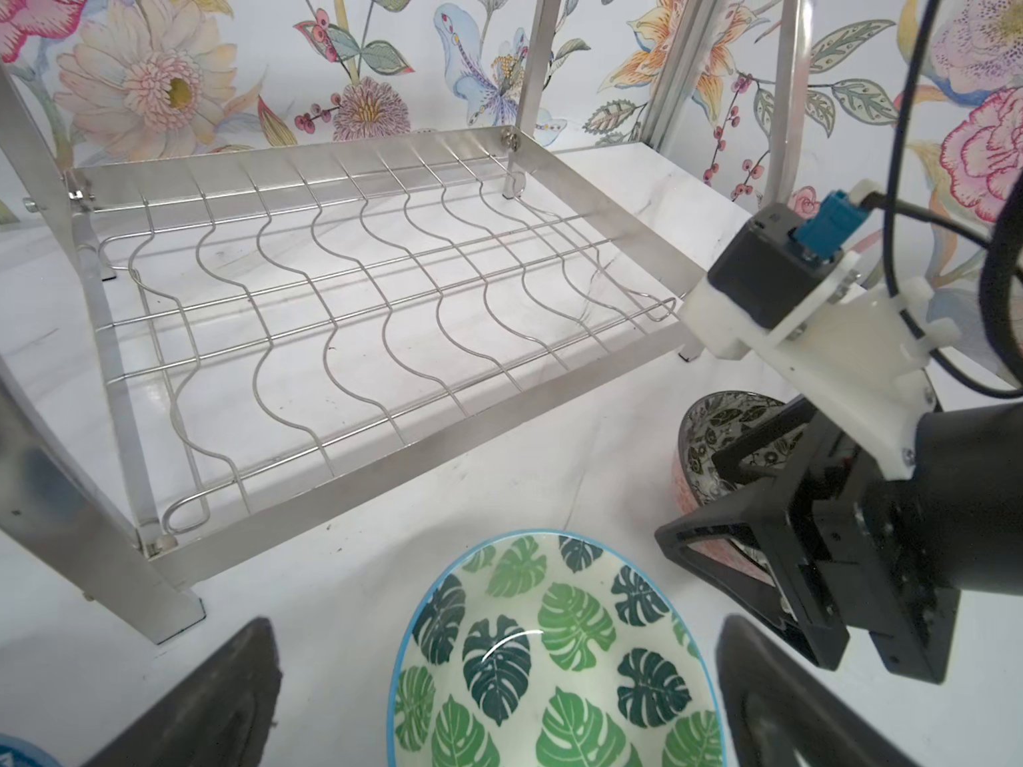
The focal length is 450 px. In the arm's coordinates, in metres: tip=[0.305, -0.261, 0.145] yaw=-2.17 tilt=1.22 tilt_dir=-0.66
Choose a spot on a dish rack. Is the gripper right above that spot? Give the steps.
Dish rack: at (356, 304)
Going straight down, the gripper lands at: (446, 738)
Error right in the picture: about -0.087 m
Error up in the picture: about 0.257 m
Picture right, in the arm's axes = (cos(yaw), sin(yaw)) = (cos(-2.17), sin(-2.17)) = (-0.564, -0.826)
Picture up, in the arm's axes = (-sin(yaw), cos(yaw)) = (0.826, -0.564)
Move = error right * picture right + error up * picture up = -0.087 * (-0.564, -0.826) + 0.257 * (0.826, -0.564) = (0.261, -0.073) m
Target = tip + move = (0.305, -0.261) + (0.261, -0.073) = (0.566, -0.334) m
Distance to move = sqrt(0.261^2 + (-0.073)^2) = 0.271 m
Lined up (within 0.02 m)? 0.271 >= 0.02, so no
